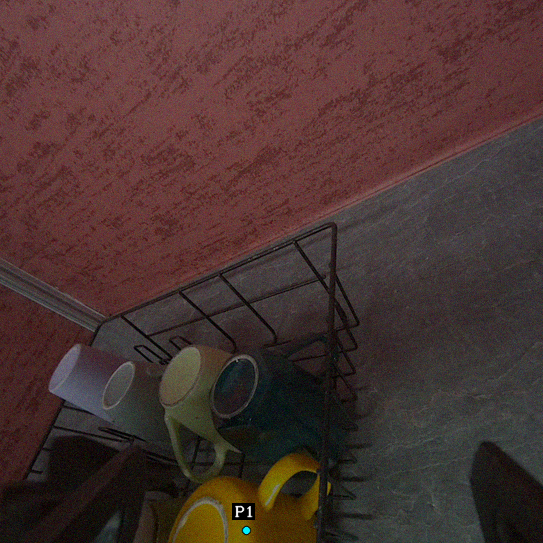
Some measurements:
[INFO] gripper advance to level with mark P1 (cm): 5.8
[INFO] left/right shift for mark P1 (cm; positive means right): -3.8
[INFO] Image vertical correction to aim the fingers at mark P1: down
